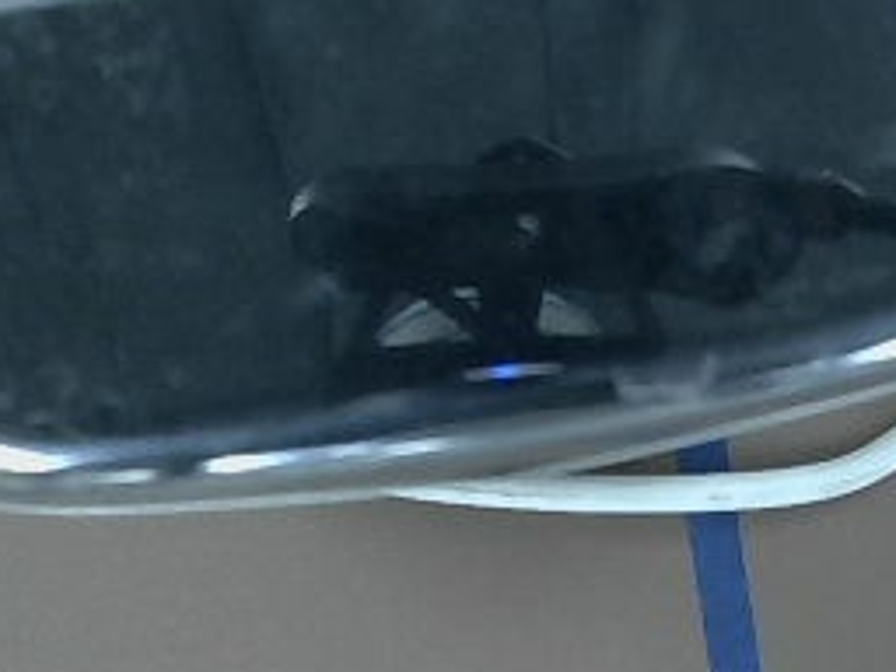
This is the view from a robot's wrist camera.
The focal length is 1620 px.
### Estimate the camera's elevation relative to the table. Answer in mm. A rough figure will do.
around 318 millimetres

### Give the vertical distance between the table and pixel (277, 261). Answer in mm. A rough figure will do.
around 187 millimetres

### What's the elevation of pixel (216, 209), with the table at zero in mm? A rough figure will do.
around 187 millimetres

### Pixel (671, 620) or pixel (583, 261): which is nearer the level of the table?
pixel (671, 620)

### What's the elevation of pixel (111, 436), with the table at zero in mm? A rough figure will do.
around 186 millimetres

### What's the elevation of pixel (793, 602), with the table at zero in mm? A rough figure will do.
around 0 millimetres

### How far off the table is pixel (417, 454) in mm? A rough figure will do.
around 185 millimetres

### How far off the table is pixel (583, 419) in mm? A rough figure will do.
around 185 millimetres

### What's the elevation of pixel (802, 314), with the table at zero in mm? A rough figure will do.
around 186 millimetres

